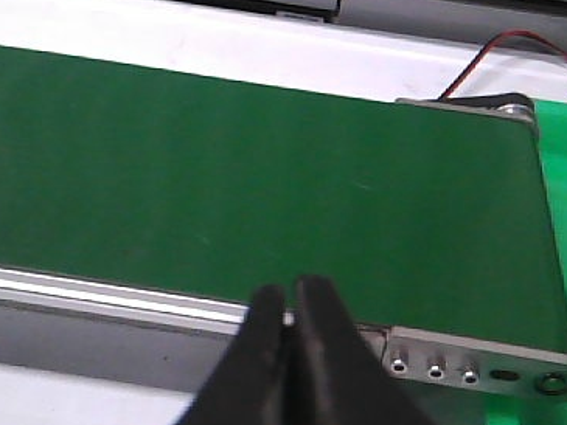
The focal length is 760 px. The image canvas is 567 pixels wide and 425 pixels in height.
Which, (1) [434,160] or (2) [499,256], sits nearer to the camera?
(2) [499,256]

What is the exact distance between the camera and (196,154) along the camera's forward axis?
366 millimetres

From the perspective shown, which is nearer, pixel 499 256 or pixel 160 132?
pixel 499 256

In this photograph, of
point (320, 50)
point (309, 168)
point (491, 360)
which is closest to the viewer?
point (491, 360)

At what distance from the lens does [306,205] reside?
13.82 inches

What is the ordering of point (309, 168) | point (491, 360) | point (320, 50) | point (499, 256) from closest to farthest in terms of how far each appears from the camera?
point (491, 360) < point (499, 256) < point (309, 168) < point (320, 50)

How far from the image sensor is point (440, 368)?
315 millimetres

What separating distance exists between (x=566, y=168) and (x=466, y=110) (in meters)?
0.103

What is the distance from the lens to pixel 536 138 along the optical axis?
39.5 centimetres

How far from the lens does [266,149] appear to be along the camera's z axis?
0.373 metres

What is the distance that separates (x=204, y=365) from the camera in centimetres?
34.4

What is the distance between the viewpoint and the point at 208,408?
82 mm

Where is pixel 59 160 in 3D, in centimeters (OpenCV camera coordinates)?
(-10.4, -2.4, 35.5)

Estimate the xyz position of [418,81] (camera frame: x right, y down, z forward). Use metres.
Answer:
(0.094, -0.091, 0.518)

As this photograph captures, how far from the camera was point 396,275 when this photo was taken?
12.94 inches

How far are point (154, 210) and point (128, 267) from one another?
3.2 cm

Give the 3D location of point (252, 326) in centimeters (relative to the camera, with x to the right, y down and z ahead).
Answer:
(-0.4, 1.4, 9.8)

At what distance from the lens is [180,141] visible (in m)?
0.370

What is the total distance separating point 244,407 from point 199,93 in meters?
0.326

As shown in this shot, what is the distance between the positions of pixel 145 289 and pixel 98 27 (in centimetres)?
28.1

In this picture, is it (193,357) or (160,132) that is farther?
(160,132)

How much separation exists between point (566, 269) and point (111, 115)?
0.254 meters

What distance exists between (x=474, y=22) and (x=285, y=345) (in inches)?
19.21
